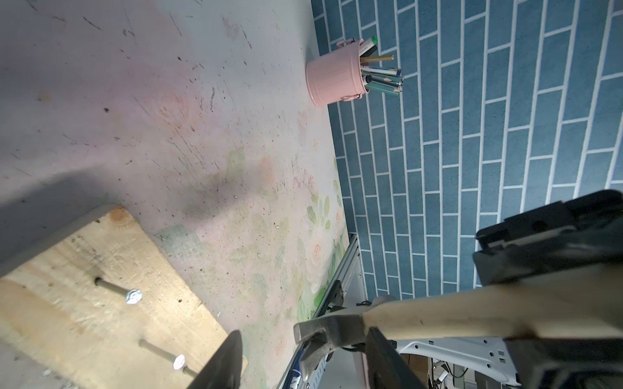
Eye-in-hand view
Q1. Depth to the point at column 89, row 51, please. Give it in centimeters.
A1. Roughly 16.6 cm

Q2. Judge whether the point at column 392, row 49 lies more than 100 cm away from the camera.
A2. No

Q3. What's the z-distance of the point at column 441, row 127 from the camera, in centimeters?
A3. Roughly 52.9 cm

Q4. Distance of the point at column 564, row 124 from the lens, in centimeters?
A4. Roughly 43.8 cm

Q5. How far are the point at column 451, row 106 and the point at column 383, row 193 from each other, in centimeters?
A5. Roughly 25.9 cm

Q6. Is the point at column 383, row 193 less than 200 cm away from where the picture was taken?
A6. Yes

